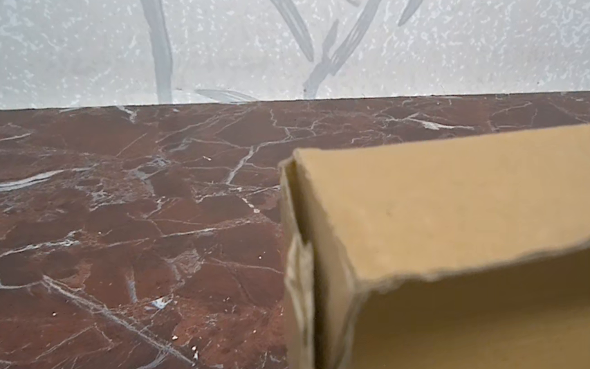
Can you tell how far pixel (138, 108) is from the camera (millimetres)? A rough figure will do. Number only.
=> 611
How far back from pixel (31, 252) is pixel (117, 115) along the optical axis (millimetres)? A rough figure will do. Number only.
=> 221
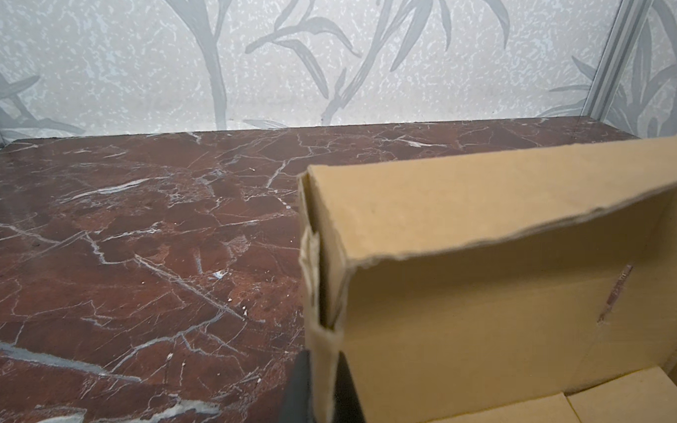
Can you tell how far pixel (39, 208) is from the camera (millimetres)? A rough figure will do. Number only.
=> 381
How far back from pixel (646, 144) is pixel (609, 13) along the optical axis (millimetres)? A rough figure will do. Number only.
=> 550
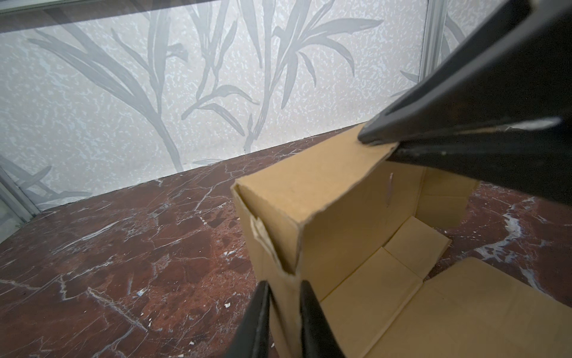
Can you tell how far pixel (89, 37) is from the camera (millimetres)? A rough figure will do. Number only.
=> 439
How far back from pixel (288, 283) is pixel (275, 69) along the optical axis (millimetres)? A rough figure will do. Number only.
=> 488
